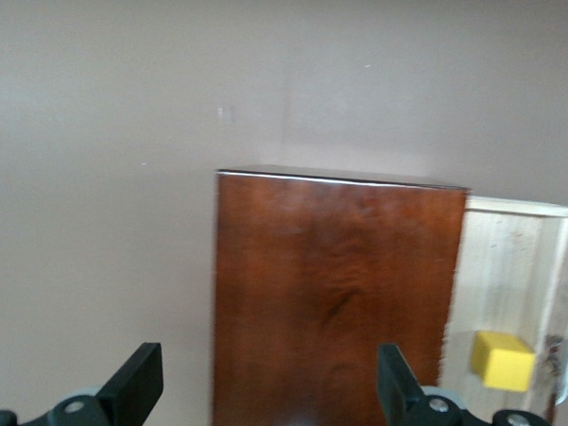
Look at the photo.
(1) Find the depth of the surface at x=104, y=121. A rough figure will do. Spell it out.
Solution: sixty-two centimetres
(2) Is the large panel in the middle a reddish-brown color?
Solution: Yes, the large panel is reddish-brown.
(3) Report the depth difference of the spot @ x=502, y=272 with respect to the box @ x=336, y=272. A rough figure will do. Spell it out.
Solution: eight centimetres
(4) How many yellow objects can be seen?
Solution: There is one yellow object.
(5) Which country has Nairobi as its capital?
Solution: Kenya
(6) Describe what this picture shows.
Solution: Two black gripper fingers reach in from the bottom toward a glossy dark wooden panel, with a yellow block in a pale wooden compartment to its right and a plain grayish wall behind.
